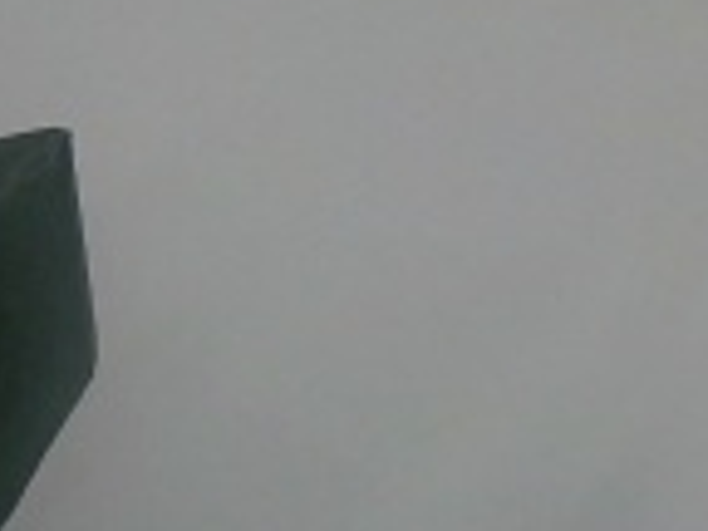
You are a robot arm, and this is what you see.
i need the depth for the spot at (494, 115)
~26.8 cm

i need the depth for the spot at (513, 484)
~19.5 cm

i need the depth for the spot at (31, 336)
~8.9 cm

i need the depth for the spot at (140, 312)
~21.5 cm

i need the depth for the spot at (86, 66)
~26.4 cm

